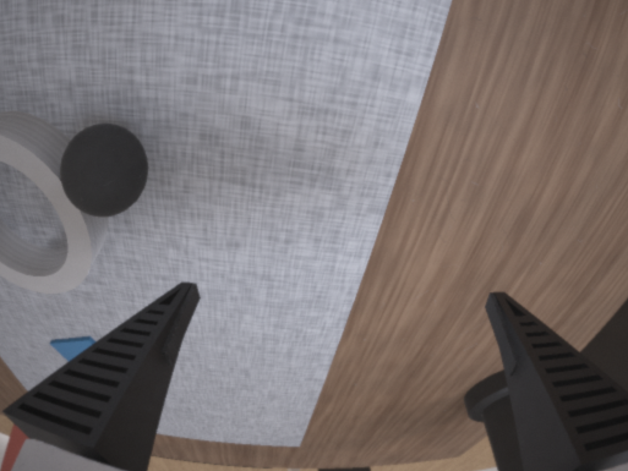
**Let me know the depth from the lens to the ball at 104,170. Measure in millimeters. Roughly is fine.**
Roughly 127 millimetres from the viewpoint.

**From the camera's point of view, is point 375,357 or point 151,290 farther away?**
Point 375,357 is further away.

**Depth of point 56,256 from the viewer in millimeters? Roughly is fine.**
Depth: 190 millimetres.

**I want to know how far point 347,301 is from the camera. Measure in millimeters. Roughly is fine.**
Approximately 230 millimetres.

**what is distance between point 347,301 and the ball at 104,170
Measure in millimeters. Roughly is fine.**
That's roughly 157 millimetres.

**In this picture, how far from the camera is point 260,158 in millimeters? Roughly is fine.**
Roughly 166 millimetres.

